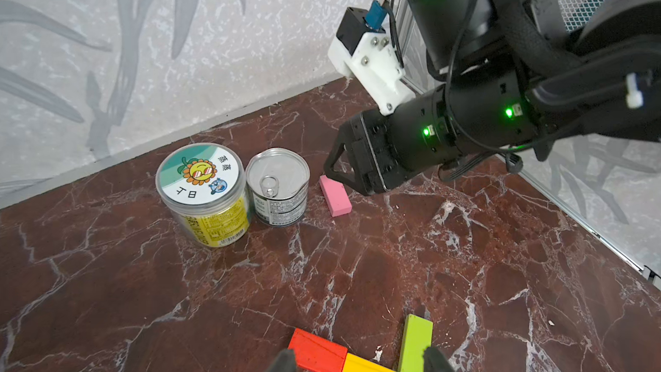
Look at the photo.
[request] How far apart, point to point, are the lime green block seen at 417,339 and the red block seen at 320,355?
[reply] approximately 10.9 centimeters
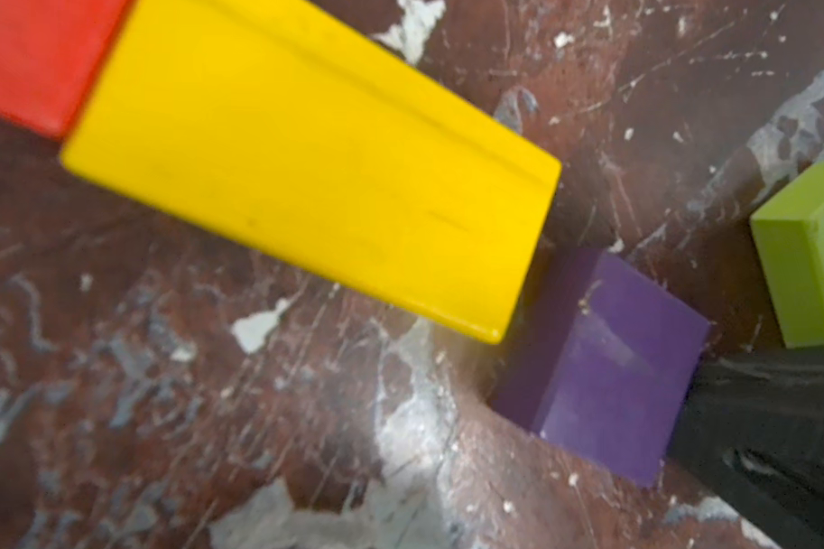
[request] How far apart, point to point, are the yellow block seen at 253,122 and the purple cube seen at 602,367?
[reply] approximately 6.4 centimeters
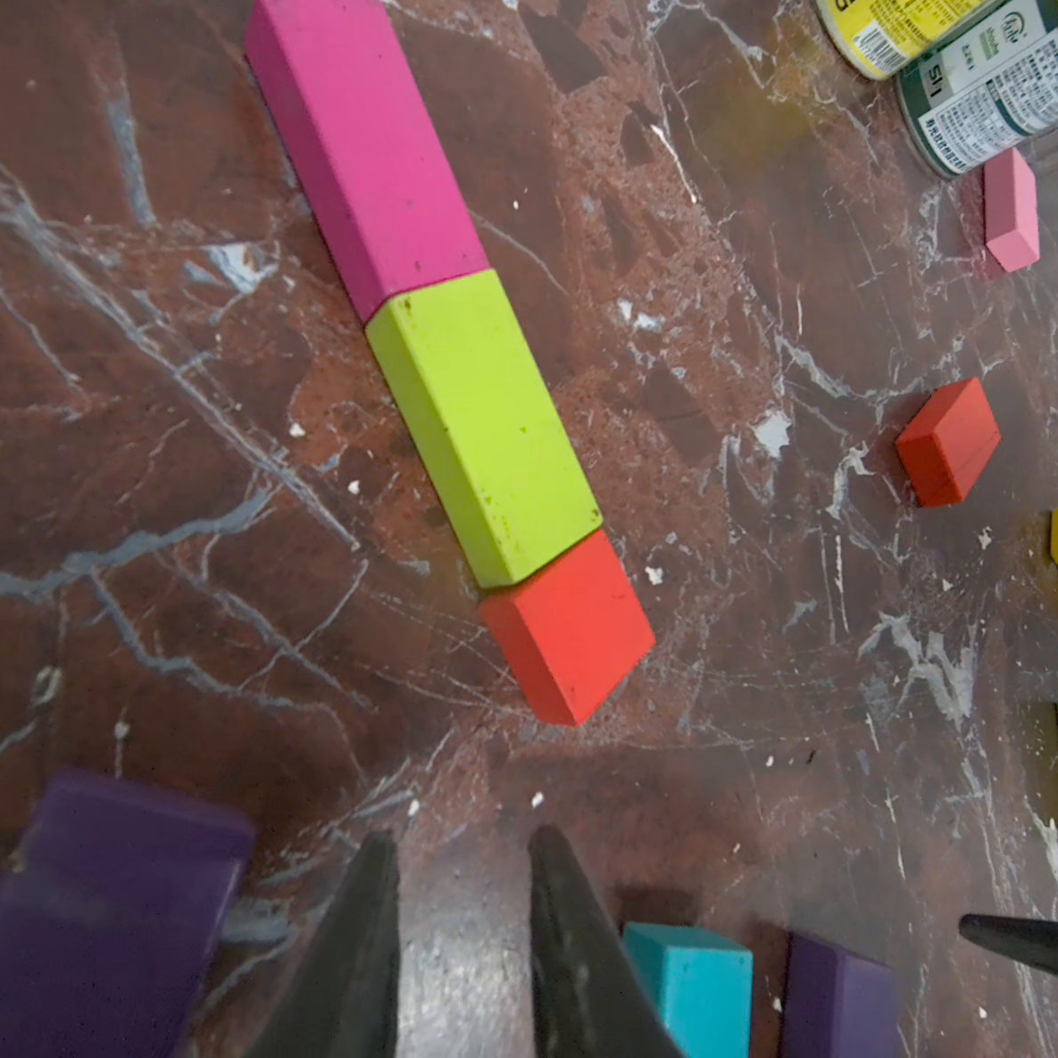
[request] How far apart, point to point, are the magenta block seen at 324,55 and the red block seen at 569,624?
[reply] approximately 11.9 centimeters
